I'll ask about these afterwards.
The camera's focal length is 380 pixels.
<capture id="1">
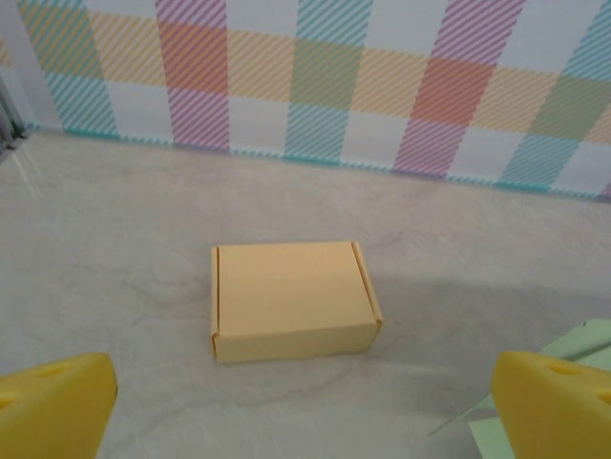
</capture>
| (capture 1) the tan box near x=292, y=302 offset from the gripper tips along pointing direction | 0.213 meters |
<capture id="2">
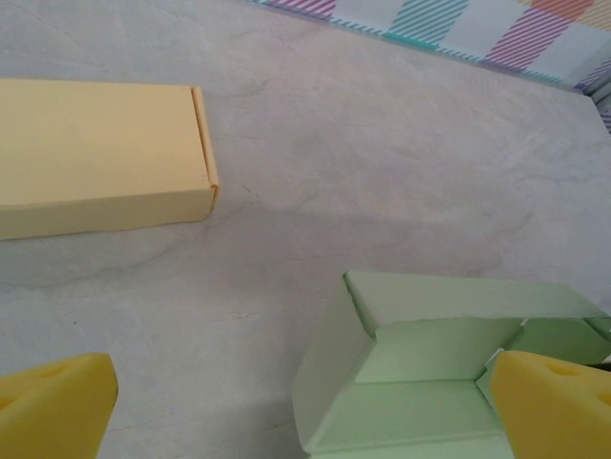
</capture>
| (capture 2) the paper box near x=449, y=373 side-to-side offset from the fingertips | right: 0.100 meters |
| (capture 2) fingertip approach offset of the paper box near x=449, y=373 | 0.115 meters |
